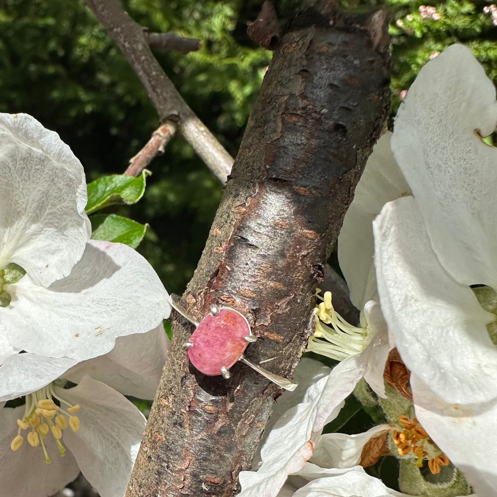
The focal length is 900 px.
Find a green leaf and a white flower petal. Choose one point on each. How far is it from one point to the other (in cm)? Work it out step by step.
Green leaf: pixel (115, 191), depth ≈ 14.6 cm
White flower petal: pixel (362, 218), depth ≈ 11.0 cm
Gap across the image ≈ 3.4 cm
Depth gap = 14.6 − 11.0 = 3.6 cm
Straight-line distance = √(gap across the image² + depth gap²) = √(3.4² + 3.6²) = 5.0 cm
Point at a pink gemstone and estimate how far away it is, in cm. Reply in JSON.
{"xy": [218, 341], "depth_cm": 10.4}
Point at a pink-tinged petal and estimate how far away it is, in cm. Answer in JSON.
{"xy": [21, 193], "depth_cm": 11.6}
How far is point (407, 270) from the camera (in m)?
0.094
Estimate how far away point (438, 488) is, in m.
0.105
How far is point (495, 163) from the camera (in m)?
0.097
